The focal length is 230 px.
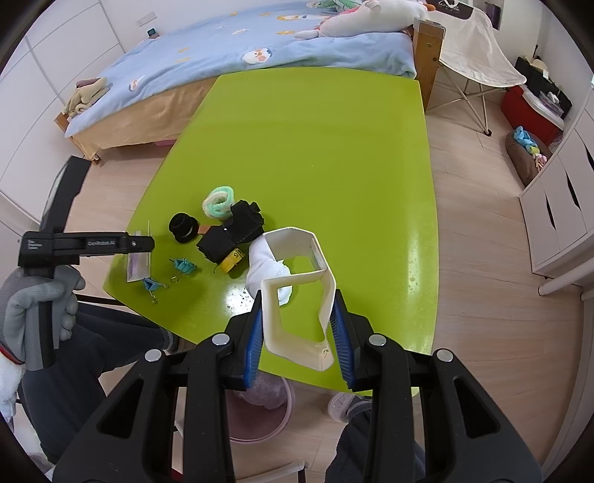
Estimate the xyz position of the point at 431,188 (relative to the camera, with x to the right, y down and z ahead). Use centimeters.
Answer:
(18.5, -7.3, 27.1)

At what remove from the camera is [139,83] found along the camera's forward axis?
0.539 metres

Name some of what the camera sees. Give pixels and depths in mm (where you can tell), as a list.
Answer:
- bed (223,67): 473 mm
- empty white carton sleeve (327,294)
- pink trash bin (260,405): 464 mm
- green table (316,149): 309 mm

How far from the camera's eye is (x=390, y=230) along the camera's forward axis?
0.809 feet

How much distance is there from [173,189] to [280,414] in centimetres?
51.0

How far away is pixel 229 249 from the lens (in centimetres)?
22.8

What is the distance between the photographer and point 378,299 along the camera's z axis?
217 mm

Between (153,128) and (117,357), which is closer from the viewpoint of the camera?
(117,357)

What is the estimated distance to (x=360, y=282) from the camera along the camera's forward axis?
22.6 cm

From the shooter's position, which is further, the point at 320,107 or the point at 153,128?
the point at 153,128

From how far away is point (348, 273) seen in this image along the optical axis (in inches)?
9.11

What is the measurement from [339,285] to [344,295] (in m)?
0.011

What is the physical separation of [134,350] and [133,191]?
35.36 inches

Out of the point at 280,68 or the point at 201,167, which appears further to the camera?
the point at 280,68

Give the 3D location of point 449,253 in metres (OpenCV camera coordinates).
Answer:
(0.478, 0.039, 0.605)

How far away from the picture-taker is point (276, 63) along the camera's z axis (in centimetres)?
44.4

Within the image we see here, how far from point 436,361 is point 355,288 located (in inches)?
6.42

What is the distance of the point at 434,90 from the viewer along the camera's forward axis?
96.7 centimetres
